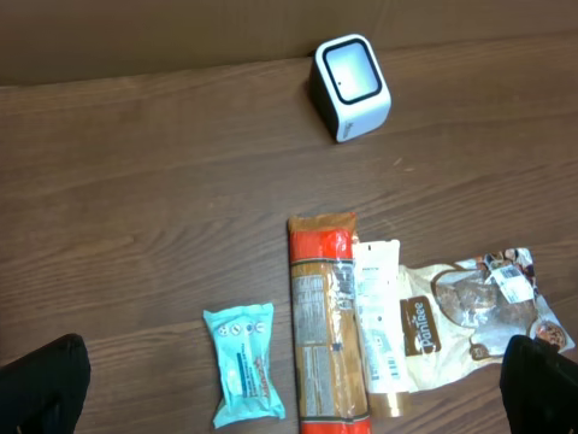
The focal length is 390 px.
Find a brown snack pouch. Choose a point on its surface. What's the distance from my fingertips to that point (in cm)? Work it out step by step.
Where the fingertips would meet: pixel (285, 356), depth ≈ 9.5 cm
Brown snack pouch: pixel (329, 362), depth ≈ 45.1 cm
Ahead = object depth - fingertip depth = 45.1 - 9.5 = 35.6 cm
Right of the fingertips ≈ 4.7 cm
Down from the fingertips ≈ 13.3 cm
Distance = √(ahead² + right² + down²) = √(35.6² + 4.7² + 13.3²) = 38.3 cm
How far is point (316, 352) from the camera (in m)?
0.457
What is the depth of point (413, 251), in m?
0.554
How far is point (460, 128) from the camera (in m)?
0.636
